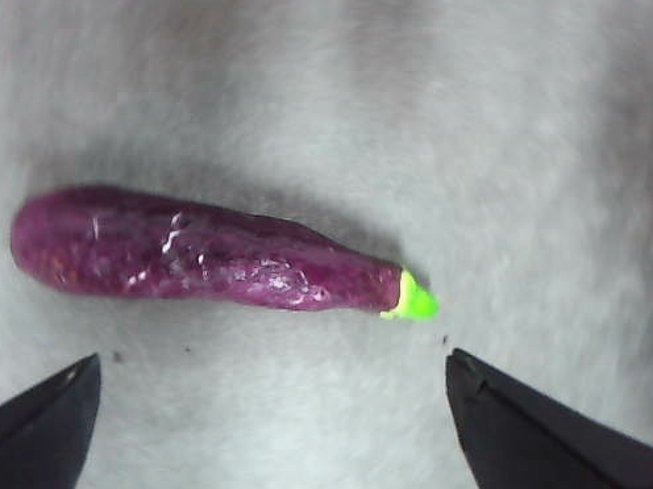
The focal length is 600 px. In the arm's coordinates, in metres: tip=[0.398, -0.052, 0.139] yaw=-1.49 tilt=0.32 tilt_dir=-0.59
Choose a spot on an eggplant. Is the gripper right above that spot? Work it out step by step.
Eggplant: at (99, 239)
Spot straight below the gripper: (227, 298)
Offset right in the picture: about -0.043 m
Offset up in the picture: about 0.023 m
Picture right, in the arm's axes = (cos(yaw), sin(yaw)) = (cos(-1.49), sin(-1.49)) = (0.081, -0.997)
Picture up, in the arm's axes = (-sin(yaw), cos(yaw)) = (0.997, 0.081)
Move = offset right * picture right + offset up * picture up = -0.043 * (0.081, -0.997) + 0.023 * (0.997, 0.081) = (0.019, 0.045) m
Target = tip + move = (0.398, -0.052) + (0.019, 0.045) = (0.417, -0.007) m
Distance to move = sqrt(0.019^2 + 0.045^2) = 0.049 m
Lined up (within 0.02 m)? 0.049 >= 0.02, so no
